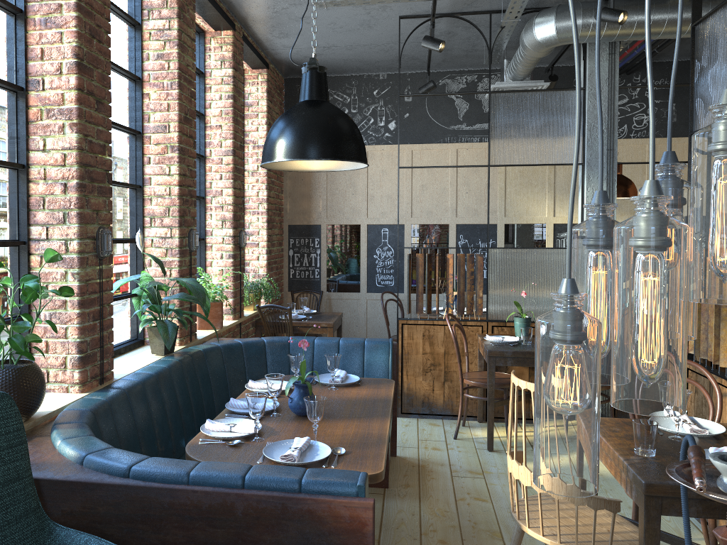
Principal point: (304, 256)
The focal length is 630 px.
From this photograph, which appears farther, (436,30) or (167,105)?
(436,30)

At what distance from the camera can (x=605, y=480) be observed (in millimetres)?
3889

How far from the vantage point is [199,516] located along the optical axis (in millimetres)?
1829

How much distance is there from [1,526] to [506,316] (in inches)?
166

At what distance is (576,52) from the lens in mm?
773

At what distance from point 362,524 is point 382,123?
18.7 ft

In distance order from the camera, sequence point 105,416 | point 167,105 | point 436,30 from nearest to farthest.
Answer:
point 105,416 → point 167,105 → point 436,30

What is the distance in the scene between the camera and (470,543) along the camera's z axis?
10.2 feet

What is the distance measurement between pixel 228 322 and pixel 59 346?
233 centimetres

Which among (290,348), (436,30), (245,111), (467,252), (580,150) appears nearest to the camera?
(290,348)

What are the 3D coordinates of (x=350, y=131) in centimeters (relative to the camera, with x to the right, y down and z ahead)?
(21, -57, 286)

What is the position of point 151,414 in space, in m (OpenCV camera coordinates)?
(-0.74, 0.77, 3.06)

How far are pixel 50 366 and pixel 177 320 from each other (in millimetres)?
1224

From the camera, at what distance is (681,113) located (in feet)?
21.1

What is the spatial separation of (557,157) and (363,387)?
2675 millimetres

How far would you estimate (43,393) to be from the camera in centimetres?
240

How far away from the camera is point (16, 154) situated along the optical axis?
2.79 m

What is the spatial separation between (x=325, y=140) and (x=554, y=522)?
1.80 meters

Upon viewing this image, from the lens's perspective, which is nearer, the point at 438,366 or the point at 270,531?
the point at 270,531

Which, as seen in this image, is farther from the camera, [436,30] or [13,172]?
[436,30]

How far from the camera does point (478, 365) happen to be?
5.06m

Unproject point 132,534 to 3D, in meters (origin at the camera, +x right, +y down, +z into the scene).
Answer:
(-0.51, 0.83, 1.87)

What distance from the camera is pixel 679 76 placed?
6410 millimetres
